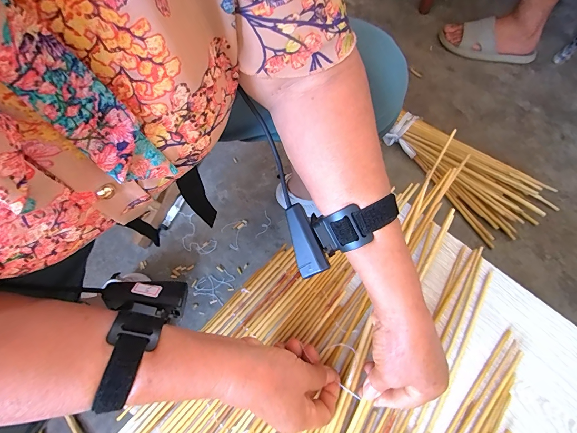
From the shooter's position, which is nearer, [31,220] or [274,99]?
[31,220]

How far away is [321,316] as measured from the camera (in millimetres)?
360

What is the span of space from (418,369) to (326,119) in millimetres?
215

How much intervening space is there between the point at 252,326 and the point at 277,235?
390 millimetres

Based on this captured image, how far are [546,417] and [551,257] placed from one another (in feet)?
1.76

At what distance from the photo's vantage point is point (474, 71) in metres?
0.91

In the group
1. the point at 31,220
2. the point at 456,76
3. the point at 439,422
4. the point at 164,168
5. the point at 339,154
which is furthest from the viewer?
the point at 456,76

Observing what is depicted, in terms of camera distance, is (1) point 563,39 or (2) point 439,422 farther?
(1) point 563,39

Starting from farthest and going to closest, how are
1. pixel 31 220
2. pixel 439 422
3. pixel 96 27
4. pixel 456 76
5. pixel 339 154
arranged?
pixel 456 76
pixel 439 422
pixel 339 154
pixel 31 220
pixel 96 27

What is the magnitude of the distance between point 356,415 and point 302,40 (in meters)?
0.33

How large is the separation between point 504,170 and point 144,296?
79.8 centimetres

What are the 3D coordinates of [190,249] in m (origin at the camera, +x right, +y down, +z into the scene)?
(-0.230, 0.079, 0.738)

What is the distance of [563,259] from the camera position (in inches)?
27.42

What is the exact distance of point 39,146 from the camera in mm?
171

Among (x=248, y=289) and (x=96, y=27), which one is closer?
(x=96, y=27)

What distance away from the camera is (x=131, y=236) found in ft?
2.47

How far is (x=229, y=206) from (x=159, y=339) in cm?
53.5

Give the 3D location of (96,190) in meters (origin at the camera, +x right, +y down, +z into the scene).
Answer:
(-0.127, -0.017, 0.208)

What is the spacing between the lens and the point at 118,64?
17.1cm

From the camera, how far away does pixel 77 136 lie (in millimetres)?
177

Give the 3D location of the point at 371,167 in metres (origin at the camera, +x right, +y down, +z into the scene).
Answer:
(0.069, -0.040, 0.249)

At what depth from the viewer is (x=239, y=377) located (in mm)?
249

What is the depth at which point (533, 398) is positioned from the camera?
32.4 cm
